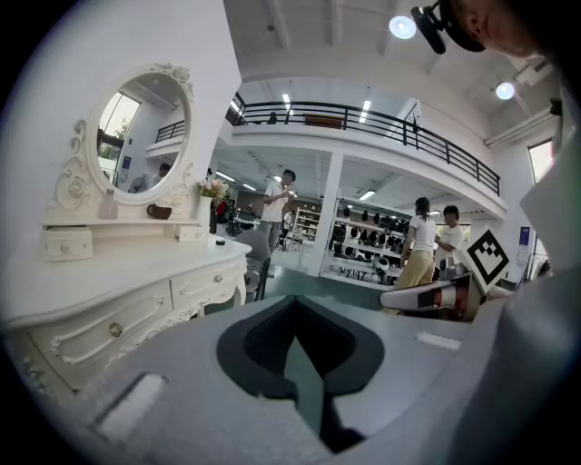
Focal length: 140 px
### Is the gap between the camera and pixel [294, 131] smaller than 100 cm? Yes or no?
No.

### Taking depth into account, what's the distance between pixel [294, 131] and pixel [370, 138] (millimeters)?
1480

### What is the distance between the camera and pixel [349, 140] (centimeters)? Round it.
220

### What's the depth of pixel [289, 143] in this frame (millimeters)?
2500

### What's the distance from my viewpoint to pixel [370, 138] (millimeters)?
2075

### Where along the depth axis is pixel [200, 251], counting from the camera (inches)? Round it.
20

